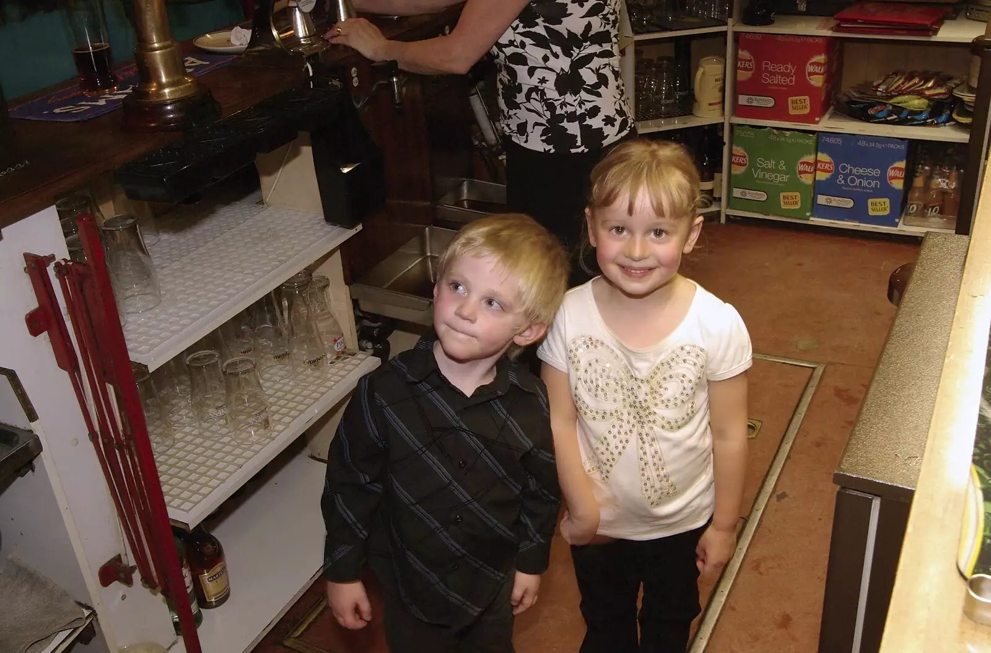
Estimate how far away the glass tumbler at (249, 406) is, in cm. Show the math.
Edges: (232, 357), (247, 443)
True size ≈ 18.2 cm
Size in pixels = √((247 - 232)² + (443 - 357)²) = 87 px
Focal length ≈ 920 px
Distance from the camera = focal length × true size / size in pixels = 920 × 18.2 / 87 = 192.5 cm
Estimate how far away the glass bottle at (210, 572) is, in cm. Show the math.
Edges: (199, 525), (218, 606)
True size ≈ 18.5 cm
Size in pixels = √((218 - 199)² + (606 - 525)²) = 83 px
Distance from the camera = focal length × true size / size in pixels = 920 × 18.5 / 83 = 205.1 cm
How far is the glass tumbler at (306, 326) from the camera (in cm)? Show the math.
Edges: (293, 275), (312, 383)
True size ≈ 25.1 cm
Size in pixels = √((312 - 293)² + (383 - 275)²) = 110 px
Distance from the camera = focal length × true size / size in pixels = 920 × 25.1 / 110 = 209.9 cm
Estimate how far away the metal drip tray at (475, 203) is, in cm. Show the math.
Edges: (435, 213), (505, 188)
True size ≈ 22.1 cm
Size in pixels = √((505 - 435)² + (213 - 188)²) = 74 px
Distance from the camera = focal length × true size / size in pixels = 920 × 22.1 / 74 = 274.8 cm
